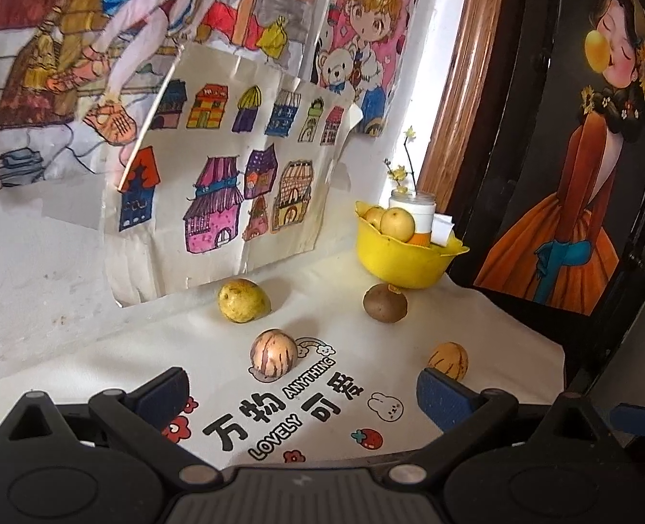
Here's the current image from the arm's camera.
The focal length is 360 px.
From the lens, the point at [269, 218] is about 46.9 cm away.
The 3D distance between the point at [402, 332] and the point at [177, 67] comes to 43.2 cm.
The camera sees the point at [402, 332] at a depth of 49.6 cm.
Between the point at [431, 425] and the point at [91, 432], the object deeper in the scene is the point at [431, 425].
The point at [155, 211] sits 32.5 cm from the camera.
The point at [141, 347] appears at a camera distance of 33.0 cm.
